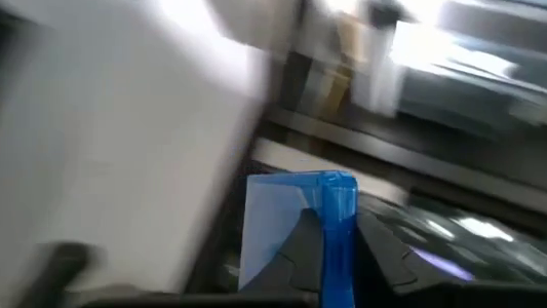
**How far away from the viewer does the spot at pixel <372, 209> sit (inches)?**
139 in

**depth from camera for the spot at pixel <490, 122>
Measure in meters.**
2.92 m

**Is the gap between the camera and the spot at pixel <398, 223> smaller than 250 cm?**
no

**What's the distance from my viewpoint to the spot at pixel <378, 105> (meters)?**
2.49 m

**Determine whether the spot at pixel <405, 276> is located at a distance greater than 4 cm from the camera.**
yes

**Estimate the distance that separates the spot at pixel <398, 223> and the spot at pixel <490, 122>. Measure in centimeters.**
133 cm

